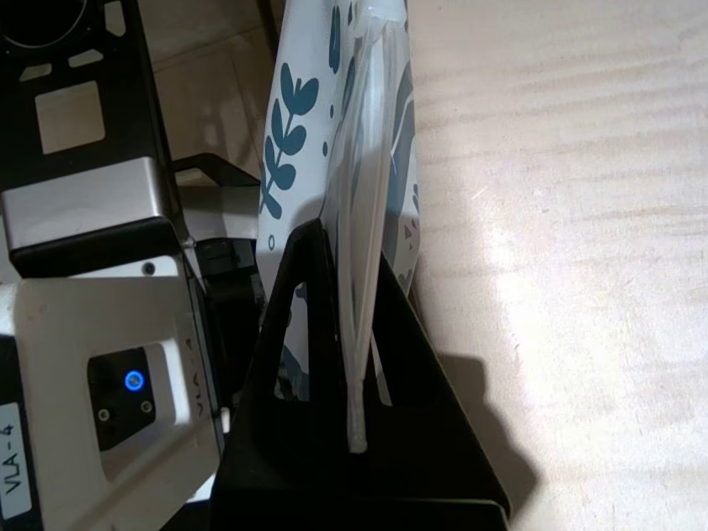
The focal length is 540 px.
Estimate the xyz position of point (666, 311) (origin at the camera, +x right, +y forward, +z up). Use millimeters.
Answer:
(131, 247, -19)

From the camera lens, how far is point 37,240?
42.6cm

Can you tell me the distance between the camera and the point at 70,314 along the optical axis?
243 millimetres

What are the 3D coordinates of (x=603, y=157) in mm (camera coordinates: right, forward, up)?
(108, 252, 47)

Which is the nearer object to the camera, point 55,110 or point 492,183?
point 492,183

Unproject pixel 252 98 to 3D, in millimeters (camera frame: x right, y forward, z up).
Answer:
(-201, 1053, 331)

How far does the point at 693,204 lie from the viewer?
9.81 inches

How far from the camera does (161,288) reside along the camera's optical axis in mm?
387

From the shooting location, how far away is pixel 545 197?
9.94 inches

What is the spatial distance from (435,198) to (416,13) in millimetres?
89

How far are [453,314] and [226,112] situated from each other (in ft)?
2.995

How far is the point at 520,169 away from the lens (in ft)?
0.833

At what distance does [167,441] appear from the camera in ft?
1.133

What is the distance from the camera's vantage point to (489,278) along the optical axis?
0.253m

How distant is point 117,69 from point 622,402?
435 millimetres

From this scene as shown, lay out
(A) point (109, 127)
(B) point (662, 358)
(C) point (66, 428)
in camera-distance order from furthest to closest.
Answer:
(A) point (109, 127)
(B) point (662, 358)
(C) point (66, 428)

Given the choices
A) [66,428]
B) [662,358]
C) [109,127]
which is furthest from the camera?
[109,127]

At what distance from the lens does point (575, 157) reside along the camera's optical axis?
25.3 cm

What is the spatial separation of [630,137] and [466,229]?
80mm

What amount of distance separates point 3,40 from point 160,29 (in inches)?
27.93

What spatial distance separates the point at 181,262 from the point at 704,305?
1.164ft

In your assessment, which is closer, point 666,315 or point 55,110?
point 666,315
